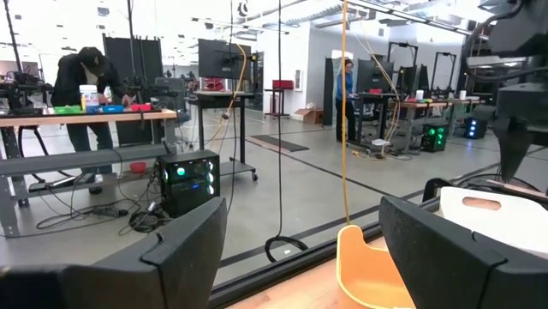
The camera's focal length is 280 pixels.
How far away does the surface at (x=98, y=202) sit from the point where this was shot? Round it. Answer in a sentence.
Seen from the camera, the surface at (x=98, y=202) lies at a depth of 217 centimetres.
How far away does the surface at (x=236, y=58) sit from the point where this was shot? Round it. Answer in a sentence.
Seen from the camera, the surface at (x=236, y=58) lies at a depth of 229 centimetres.
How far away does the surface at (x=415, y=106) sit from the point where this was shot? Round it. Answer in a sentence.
Seen from the camera, the surface at (x=415, y=106) lies at a depth of 381 centimetres.
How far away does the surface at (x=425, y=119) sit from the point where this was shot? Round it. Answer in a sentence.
Seen from the camera, the surface at (x=425, y=119) lies at a depth of 407 centimetres.
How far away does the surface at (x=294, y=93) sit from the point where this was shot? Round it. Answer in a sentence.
Seen from the camera, the surface at (x=294, y=93) lies at a depth of 571 centimetres.
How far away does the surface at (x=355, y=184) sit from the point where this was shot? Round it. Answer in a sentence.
Seen from the camera, the surface at (x=355, y=184) lies at a depth of 277 centimetres.
